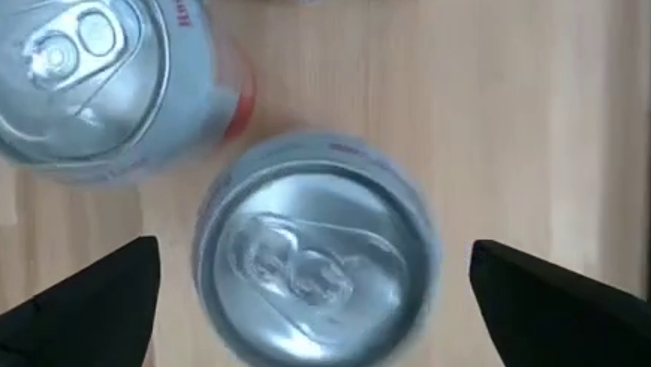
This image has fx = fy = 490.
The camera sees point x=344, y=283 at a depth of 111 mm.
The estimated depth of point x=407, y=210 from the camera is 114 mm.
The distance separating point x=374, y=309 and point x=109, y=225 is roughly 218 mm.
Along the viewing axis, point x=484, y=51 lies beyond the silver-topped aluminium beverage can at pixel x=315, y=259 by 119 mm.
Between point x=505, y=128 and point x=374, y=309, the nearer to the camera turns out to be point x=374, y=309.
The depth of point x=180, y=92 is 114 mm.
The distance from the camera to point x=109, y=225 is 279 mm.
